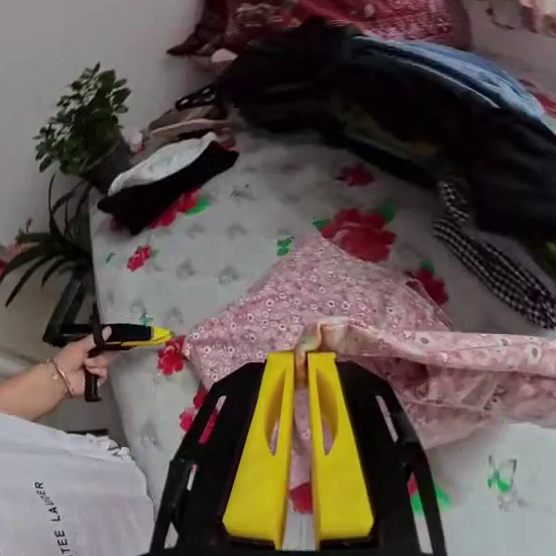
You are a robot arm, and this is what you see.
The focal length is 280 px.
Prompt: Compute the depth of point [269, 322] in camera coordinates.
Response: around 38.9 centimetres

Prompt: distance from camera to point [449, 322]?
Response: around 31.4 centimetres

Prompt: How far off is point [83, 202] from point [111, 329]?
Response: around 95.5 centimetres

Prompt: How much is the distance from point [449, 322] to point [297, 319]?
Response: around 20.0 centimetres

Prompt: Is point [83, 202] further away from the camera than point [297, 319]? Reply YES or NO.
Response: YES

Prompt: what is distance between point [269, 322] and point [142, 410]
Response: around 24.5 centimetres

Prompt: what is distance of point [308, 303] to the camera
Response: around 39.3 centimetres

